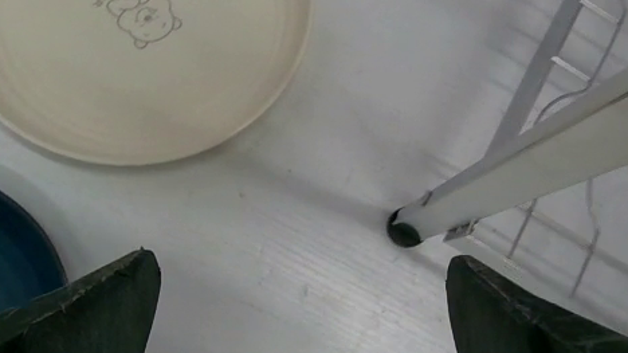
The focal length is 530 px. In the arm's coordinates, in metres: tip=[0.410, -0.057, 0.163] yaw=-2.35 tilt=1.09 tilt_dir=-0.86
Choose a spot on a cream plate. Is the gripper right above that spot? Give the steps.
Cream plate: at (125, 14)
Spot straight below the gripper: (269, 289)
Offset right in the image ≈ -0.087 m
Offset up in the image ≈ 0.157 m
Image right, in the arm's axes = (cos(yaw), sin(yaw)) = (cos(-2.35), sin(-2.35)) = (-0.703, -0.711)
Image up, in the arm's axes = (-sin(yaw), cos(yaw)) = (0.711, -0.703)
Move = offset right · image right + offset up · image up = -0.087 · (-0.703, -0.711) + 0.157 · (0.711, -0.703) = (0.173, -0.049) m
Target = tip + move = (0.410, -0.057) + (0.173, -0.049) = (0.583, -0.106) m
Distance to move = √(0.173² + (-0.049)²) = 0.180 m
Lined up (within 0.02 m)? 0.180 ≥ 0.02, so no
